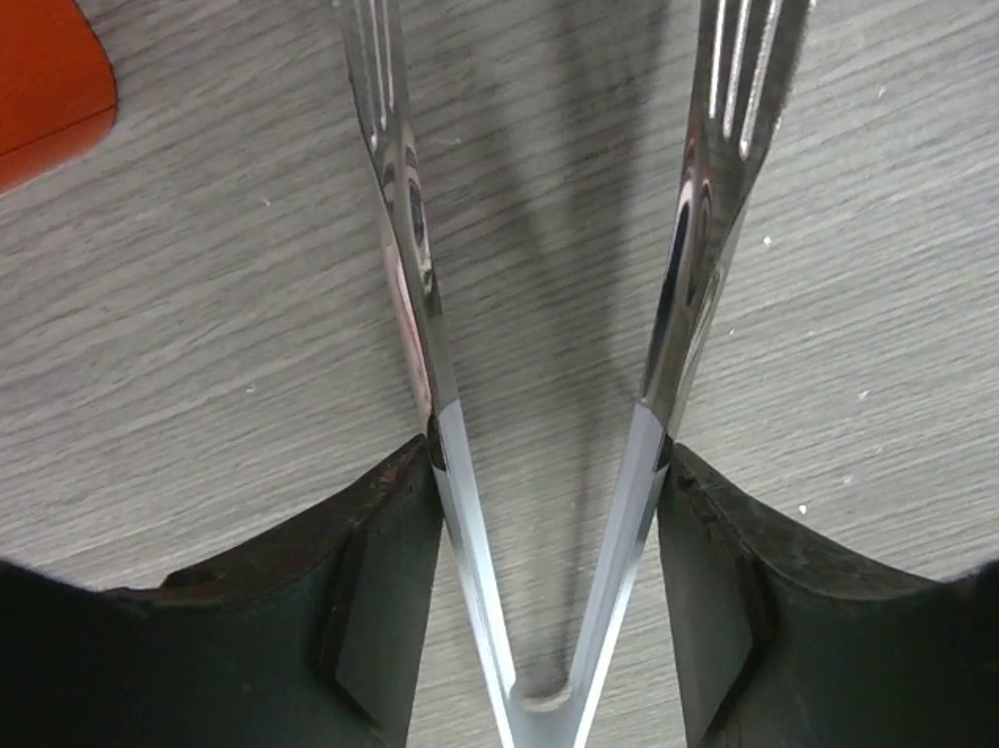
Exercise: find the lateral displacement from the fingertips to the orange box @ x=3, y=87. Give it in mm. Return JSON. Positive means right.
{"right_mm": -70}
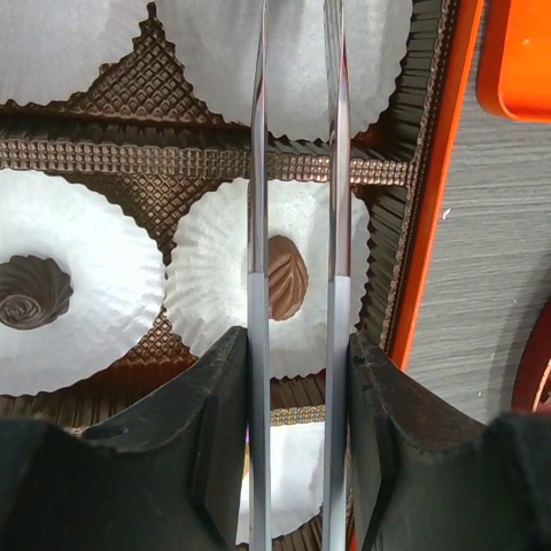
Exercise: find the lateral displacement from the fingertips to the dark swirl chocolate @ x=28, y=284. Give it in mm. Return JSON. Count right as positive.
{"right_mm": -100}
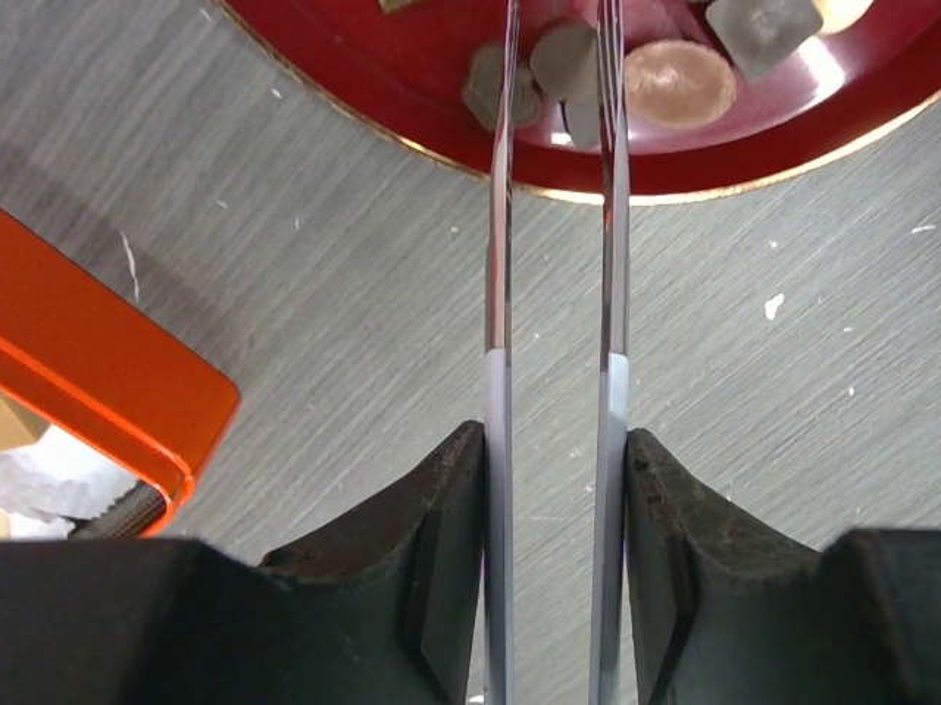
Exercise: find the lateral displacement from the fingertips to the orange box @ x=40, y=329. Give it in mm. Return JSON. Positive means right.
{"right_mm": -156}
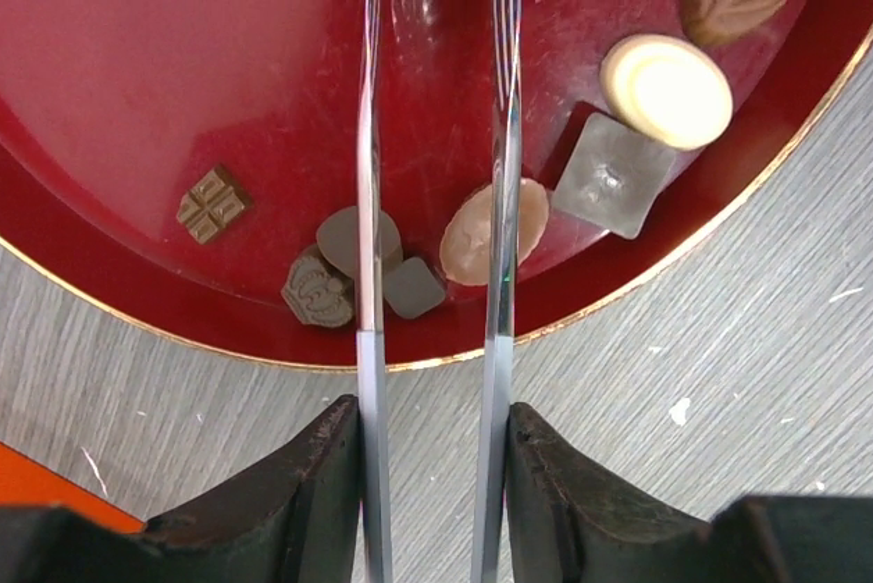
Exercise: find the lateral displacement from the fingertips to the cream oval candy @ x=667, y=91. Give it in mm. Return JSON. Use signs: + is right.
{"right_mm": 63}
